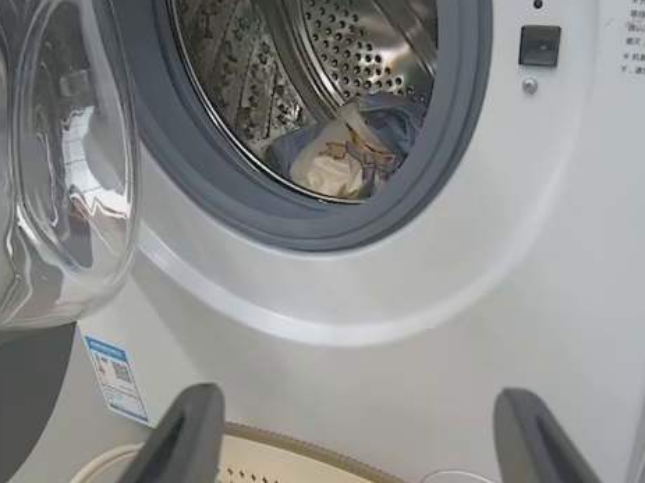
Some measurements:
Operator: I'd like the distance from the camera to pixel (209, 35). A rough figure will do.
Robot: 64 cm
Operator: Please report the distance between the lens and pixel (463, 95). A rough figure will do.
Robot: 41 cm
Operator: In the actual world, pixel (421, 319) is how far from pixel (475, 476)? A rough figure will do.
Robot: 14 cm
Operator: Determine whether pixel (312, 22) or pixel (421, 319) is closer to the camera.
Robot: pixel (421, 319)
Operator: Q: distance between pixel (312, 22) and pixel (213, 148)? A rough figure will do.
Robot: 22 cm
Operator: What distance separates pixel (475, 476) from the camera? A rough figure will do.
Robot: 52 cm
